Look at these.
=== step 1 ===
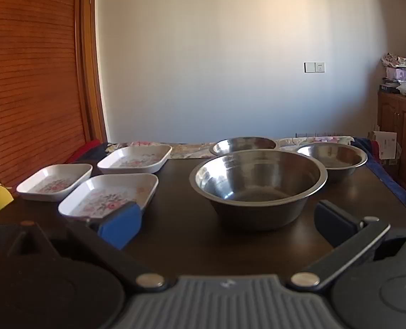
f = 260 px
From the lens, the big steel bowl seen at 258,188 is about 0.38 m away.
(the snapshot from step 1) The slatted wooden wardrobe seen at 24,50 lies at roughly 0.87 m from the camera.
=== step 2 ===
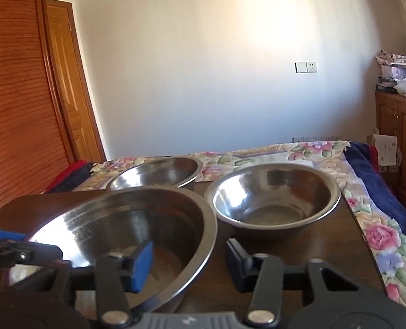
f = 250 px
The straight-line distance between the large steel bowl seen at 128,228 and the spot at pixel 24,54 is 1.29 m.
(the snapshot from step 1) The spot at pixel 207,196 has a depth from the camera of 0.28 m.
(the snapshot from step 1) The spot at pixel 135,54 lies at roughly 2.14 m from the camera.
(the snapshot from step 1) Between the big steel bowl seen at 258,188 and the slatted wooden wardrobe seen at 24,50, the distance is 1.11 m.
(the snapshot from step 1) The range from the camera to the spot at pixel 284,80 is 1.97 m.
